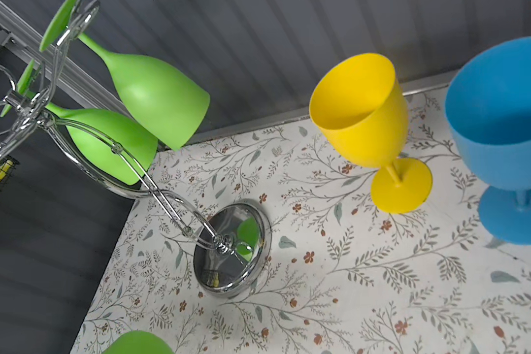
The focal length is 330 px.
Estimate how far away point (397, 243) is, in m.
0.39
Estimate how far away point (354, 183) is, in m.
0.46
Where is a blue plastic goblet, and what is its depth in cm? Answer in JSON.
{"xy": [520, 91], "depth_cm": 25.5}
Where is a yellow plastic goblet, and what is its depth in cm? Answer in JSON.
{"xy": [356, 104], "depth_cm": 35.8}
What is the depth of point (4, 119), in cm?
63.7
